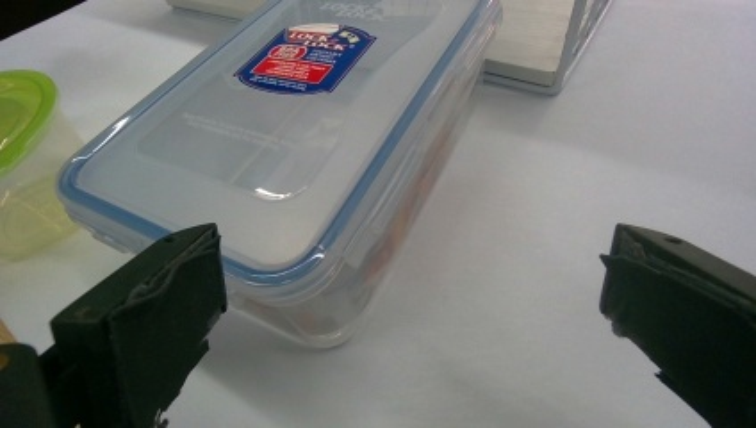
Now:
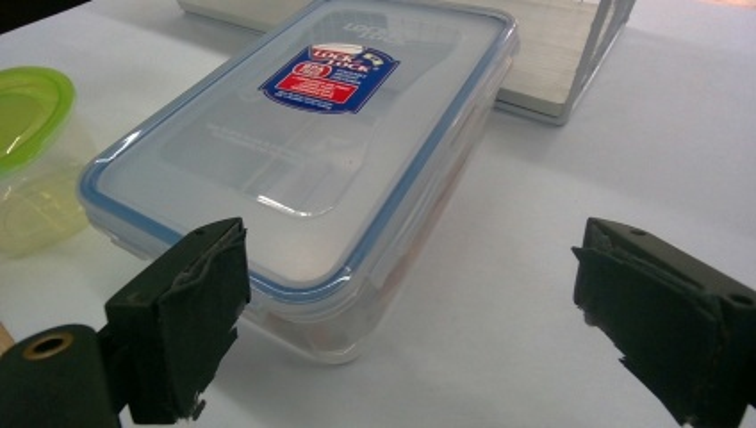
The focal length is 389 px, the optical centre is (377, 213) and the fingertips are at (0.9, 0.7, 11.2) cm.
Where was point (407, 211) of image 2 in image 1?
[382, 187]
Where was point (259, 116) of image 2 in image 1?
[234, 103]
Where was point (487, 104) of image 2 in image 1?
[469, 74]
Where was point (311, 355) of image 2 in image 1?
[300, 340]
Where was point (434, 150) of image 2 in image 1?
[410, 124]
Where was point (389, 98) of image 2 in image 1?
[366, 76]
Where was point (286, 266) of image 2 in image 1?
[258, 249]
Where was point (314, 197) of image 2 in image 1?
[288, 178]
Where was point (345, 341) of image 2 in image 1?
[333, 324]
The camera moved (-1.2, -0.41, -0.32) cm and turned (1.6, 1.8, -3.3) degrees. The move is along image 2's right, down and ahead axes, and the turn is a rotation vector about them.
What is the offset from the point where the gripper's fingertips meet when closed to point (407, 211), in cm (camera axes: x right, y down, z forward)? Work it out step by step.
Match in image 1: (382, 187)
Lens distortion: small
Corrected for the turn = (382, 187) rotated by (-1.6, -1.8, 3.3) degrees = (371, 198)
Shift in x = 371 - 407 = -36 px
Pixels from centre = 371 - 377 = -6 px
Depth = (focal length * move right - pixels from centre * move ahead) / shift = (389 * (-1.2) - (-6) * (-0.32)) / (-36) = (-466.8 - 1.92) / (-36) = -468.72 / (-36) = 13.0 cm
Right of the camera = (x - centre x) * depth / focal length = (407 - 377) * 13.0 / 389 = 1.0 cm
Down from the camera = (y - centre y) * depth / focal length = (211 - 213) * 13.0 / 389 = -0.1 cm
From the fingertips = (right, down, depth) - fingertips = (1.0, -0.1, 13.0) - (0.9, 0.7, 11.2) = (0.1, -0.8, 1.8) cm
Between the fingers? no
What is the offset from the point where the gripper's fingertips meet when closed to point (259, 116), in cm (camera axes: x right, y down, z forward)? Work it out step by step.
Match in image 1: (234, 103)
Lens distortion: small
Corrected for the turn = (234, 103) rotated by (-1.6, -1.8, 3.3) degrees = (227, 105)
Shift in x = 227 - 259 = -32 px
Pixels from centre = 227 - 377 = -150 px
Depth = (focal length * move right - pixels from centre * move ahead) / shift = (389 * (-1.2) - (-150) * (-0.32)) / (-32) = (-466.8 - 48) / (-32) = -514.8 / (-32) = 16.1 cm
Right of the camera = (x - centre x) * depth / focal length = (259 - 377) * 16.1 / 389 = -4.9 cm
Down from the camera = (y - centre y) * depth / focal length = (116 - 213) * 16.1 / 389 = -4.0 cm
From the fingertips = (right, down, depth) - fingertips = (-4.9, -4.0, 16.1) - (0.9, 0.7, 11.2) = (-5.8, -4.7, 4.9) cm
Between the fingers? no
